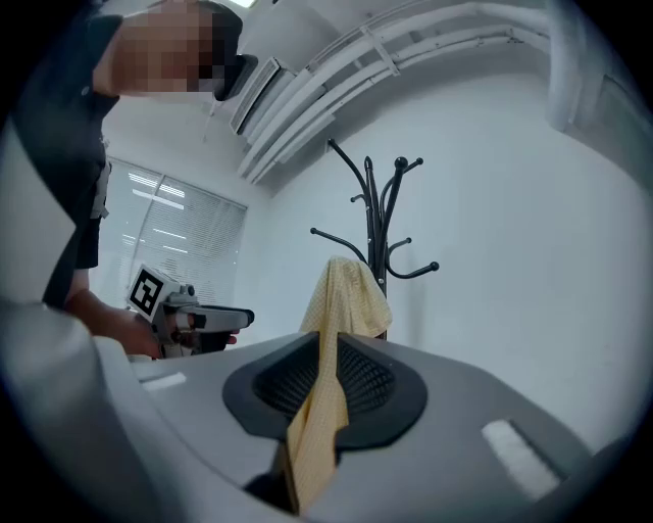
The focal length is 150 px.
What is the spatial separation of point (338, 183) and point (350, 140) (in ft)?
1.544

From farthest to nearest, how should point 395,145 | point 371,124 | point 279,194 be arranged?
point 279,194
point 371,124
point 395,145

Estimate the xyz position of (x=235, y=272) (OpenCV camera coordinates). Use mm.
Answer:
(-1032, 194, 1503)

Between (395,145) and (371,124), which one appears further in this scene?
(371,124)

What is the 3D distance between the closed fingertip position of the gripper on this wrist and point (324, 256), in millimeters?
934

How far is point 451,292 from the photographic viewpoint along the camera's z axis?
1.656 feet

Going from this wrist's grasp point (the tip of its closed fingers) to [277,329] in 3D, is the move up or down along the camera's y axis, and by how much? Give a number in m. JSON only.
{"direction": "down", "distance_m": 0.617}

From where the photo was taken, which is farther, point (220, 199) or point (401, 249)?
point (220, 199)

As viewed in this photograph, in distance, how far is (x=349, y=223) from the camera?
96.1cm

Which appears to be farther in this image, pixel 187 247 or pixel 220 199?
pixel 220 199

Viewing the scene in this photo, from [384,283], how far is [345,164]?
111.7 centimetres

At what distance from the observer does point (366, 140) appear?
3.369 feet

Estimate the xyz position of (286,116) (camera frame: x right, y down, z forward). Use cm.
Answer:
(-38.9, -121.9, 105.6)

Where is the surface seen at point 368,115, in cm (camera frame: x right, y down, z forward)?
(35.0, -125.0, 107.7)

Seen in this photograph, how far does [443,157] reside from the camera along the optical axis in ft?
2.009

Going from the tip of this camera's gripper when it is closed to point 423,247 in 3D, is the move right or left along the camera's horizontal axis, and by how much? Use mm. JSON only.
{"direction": "right", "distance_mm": 429}

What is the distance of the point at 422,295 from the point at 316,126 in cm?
156.7

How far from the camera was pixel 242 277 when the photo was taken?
1546 mm

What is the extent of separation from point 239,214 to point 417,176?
1.821 m

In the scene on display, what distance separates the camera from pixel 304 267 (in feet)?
3.824

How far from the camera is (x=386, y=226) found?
0.306 m

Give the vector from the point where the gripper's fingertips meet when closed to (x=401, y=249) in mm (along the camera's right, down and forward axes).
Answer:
(350, -75, 588)

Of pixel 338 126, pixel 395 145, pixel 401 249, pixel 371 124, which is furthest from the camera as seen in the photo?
pixel 338 126

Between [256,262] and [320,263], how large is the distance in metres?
1.031

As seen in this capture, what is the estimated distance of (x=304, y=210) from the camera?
4.462ft

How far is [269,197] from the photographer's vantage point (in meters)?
1.977

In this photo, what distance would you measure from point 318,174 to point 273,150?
0.603 meters
